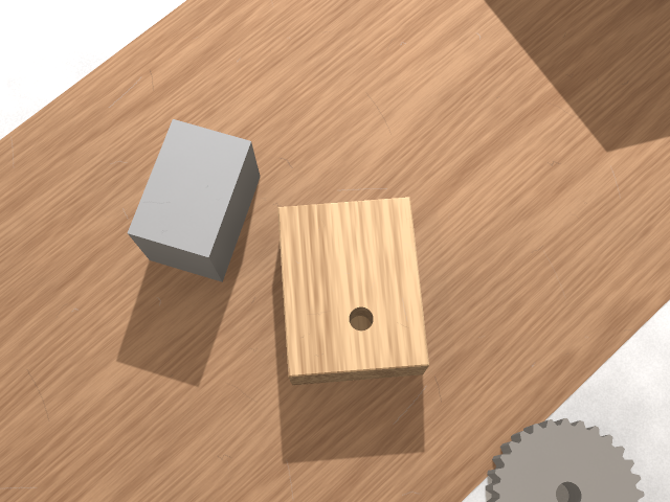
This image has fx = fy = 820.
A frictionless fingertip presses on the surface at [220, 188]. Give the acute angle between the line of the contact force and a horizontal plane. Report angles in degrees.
90°
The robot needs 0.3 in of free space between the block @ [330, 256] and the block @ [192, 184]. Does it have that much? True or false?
True
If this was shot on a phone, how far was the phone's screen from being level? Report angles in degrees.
16°
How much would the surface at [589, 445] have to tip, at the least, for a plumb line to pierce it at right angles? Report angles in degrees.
0°
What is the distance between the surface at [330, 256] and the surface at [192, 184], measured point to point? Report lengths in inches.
2.3 in
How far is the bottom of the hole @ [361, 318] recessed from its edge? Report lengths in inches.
0.6 in
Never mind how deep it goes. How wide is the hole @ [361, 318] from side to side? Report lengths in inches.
0.4 in
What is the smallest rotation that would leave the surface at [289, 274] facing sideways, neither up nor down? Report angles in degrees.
90°
